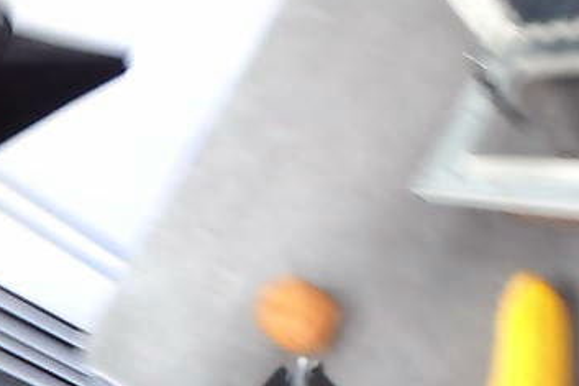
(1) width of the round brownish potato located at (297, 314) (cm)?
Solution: Maybe 7.6 centimeters.
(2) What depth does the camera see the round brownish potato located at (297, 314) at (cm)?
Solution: About 64.1 centimeters.
